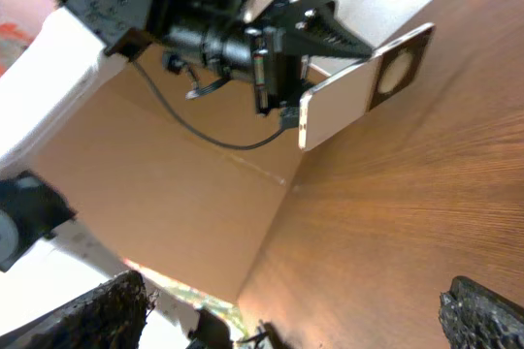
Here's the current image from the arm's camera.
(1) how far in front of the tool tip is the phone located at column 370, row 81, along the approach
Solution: 9.0 in.
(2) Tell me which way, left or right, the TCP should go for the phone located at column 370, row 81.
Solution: Right.
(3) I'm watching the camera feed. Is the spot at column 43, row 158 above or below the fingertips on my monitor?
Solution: Above.
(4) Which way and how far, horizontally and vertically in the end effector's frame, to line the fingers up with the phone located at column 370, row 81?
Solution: Right 2.5 in and up 1.1 in.
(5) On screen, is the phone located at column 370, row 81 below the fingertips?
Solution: No.
